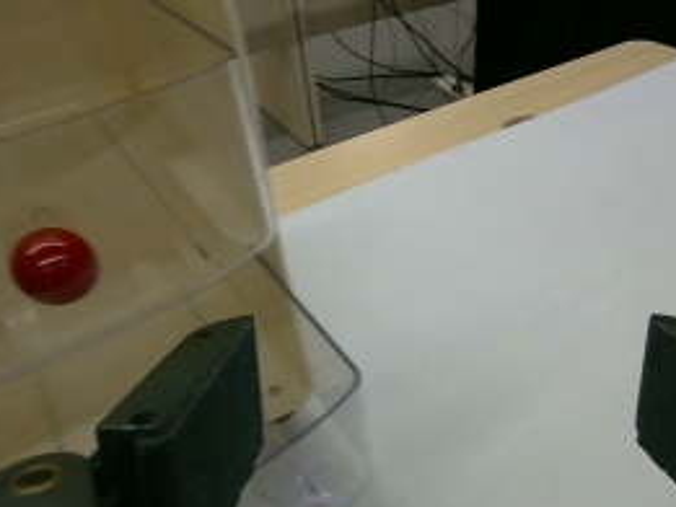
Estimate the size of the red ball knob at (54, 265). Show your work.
Actual size ≈ 1.7 cm
Opposite edges: (54, 228), (54, 303)
Size in pixels = 303 − 228 = 75 px
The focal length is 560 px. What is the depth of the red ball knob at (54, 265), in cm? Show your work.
Distance from the camera = focal length × actual size / size in pixels = 560 × 1.7 / 75 = 12.7 cm
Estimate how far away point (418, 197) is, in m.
0.389
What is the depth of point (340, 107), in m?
1.910
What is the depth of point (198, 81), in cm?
14.4
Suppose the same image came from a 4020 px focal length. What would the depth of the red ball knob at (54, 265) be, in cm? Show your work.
Distance from the camera = focal length × actual size / size in pixels = 4020 × 1.7 / 75 = 91.1 cm
